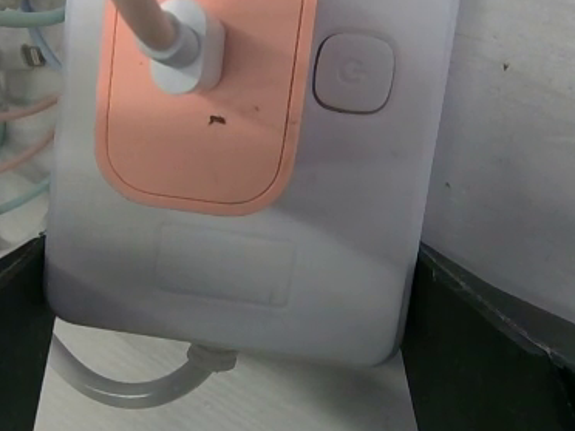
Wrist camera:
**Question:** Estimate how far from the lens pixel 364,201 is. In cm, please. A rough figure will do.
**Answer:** 12

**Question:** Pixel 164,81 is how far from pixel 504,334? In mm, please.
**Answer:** 63

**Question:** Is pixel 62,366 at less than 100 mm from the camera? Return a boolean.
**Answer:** false

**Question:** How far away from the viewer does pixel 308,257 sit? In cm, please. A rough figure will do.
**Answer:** 12

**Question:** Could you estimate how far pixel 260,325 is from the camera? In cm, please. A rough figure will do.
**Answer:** 13

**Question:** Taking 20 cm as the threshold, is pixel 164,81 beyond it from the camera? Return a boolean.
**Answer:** false

